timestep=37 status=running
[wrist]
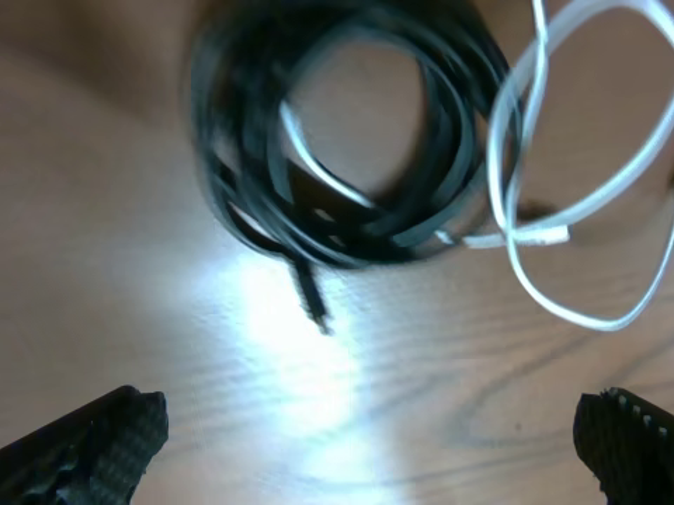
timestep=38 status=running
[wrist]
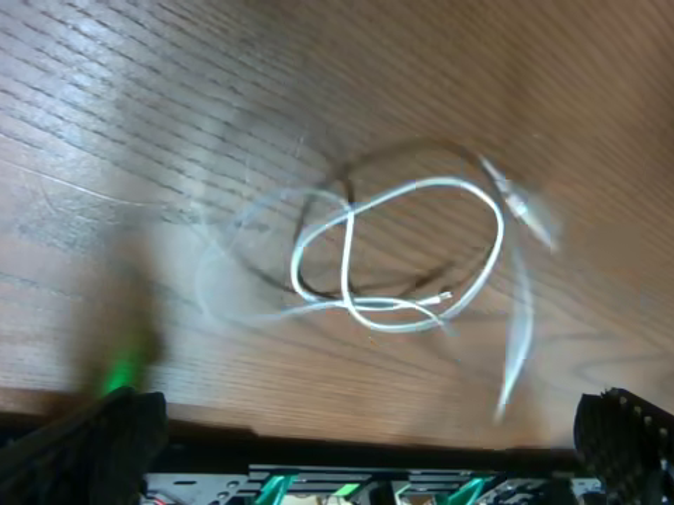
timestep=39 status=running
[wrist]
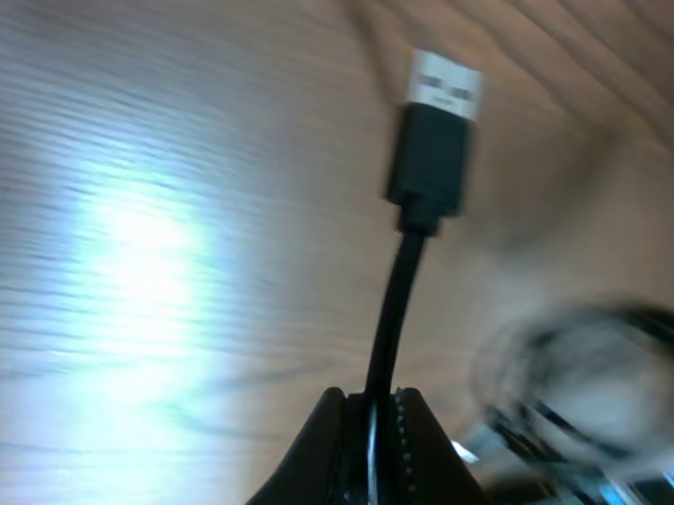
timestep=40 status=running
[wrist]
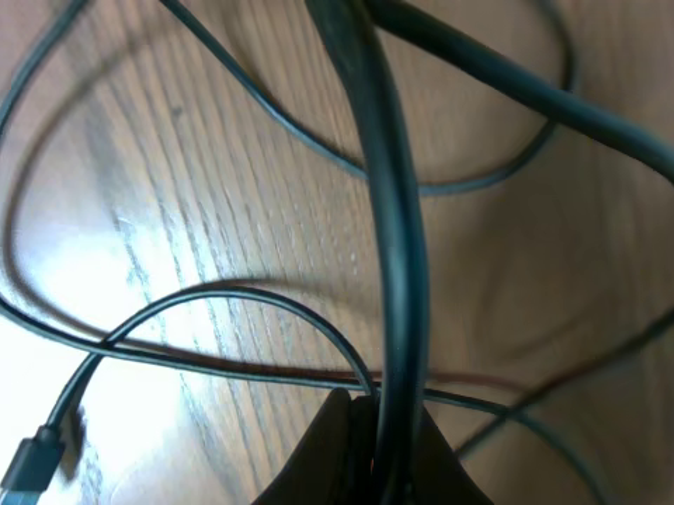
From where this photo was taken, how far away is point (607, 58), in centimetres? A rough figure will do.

19

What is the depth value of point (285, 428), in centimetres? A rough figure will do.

19

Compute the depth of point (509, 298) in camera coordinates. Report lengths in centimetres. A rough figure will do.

19

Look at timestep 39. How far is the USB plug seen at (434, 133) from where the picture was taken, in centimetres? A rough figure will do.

10

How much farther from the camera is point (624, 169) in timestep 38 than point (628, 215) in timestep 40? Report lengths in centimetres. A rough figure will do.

4

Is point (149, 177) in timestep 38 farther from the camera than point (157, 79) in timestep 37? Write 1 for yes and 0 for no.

1

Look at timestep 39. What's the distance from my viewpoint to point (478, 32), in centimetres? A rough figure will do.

19

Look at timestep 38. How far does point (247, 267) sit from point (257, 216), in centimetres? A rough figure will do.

3

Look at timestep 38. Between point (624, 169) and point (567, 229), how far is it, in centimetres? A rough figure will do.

4

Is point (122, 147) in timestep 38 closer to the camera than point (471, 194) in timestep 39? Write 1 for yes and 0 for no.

1

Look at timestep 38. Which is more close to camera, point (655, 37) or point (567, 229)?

point (655, 37)

